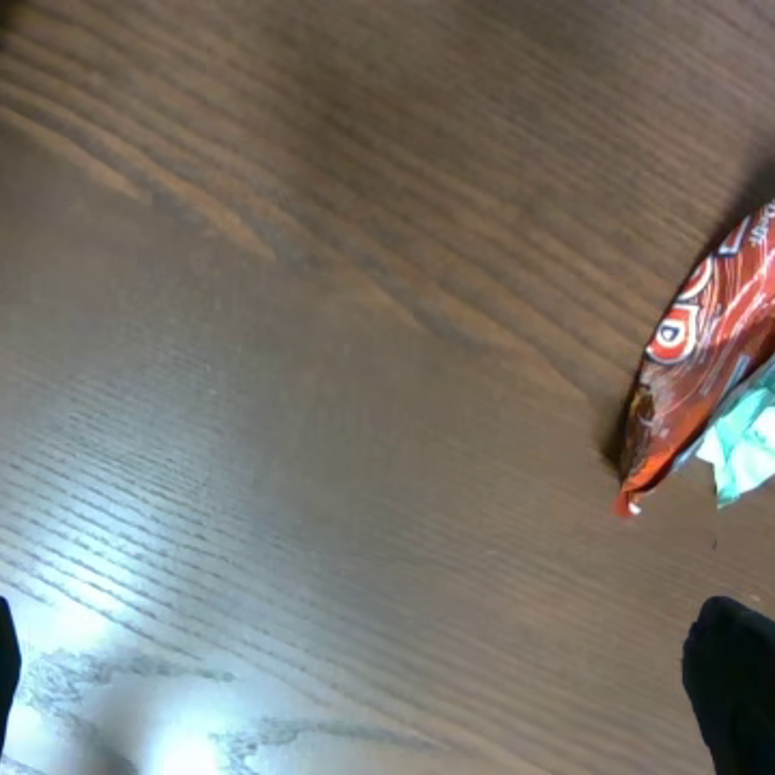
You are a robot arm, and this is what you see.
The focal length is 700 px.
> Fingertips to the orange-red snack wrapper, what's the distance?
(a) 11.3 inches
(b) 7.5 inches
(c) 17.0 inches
(a)
